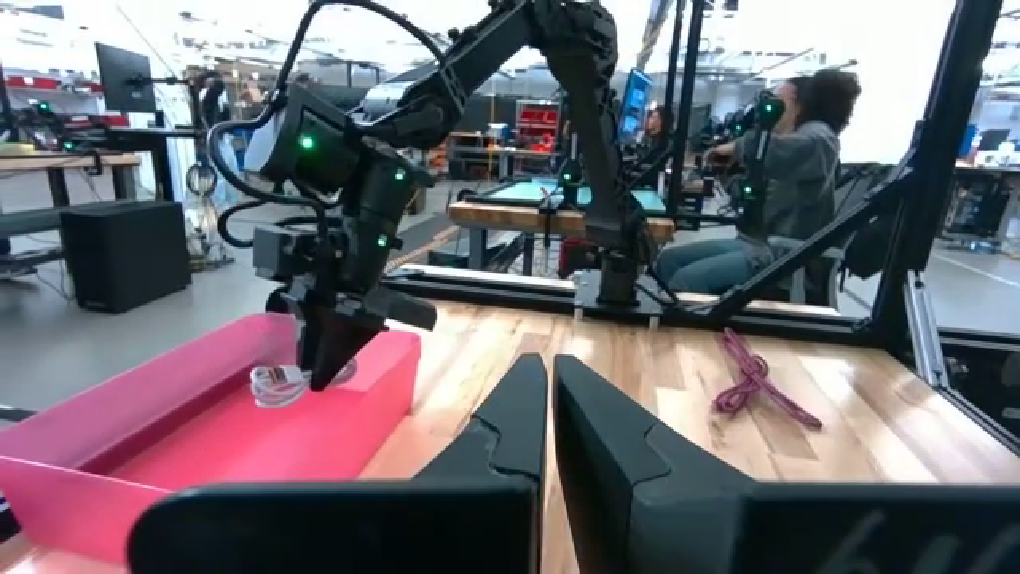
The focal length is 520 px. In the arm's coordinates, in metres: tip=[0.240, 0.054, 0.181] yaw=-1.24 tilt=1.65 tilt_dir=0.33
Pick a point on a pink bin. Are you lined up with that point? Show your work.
Pink bin: pixel (193, 421)
Spot straight below the gripper: below the image
Offset right in the image ≈ -0.276 m
Offset up in the image ≈ 0.289 m
Image right, in the arm's axes = (cos(yaw), sin(yaw)) = (cos(-1.24), sin(-1.24)) = (0.325, -0.946)
Image up, in the arm's axes = (-sin(yaw), cos(yaw)) = (0.946, 0.325)
Move = offset right × image right + offset up × image up = -0.276 × (0.325, -0.946) + 0.289 × (0.946, 0.325) = (0.184, 0.355) m
New position = tip + move = (0.240, 0.054) + (0.184, 0.355) = (0.424, 0.409) m
Distance to move = √(0.184² + 0.355²) = 0.400 m
Lined up (within 0.02 m)? 0.400 ≥ 0.02, so no
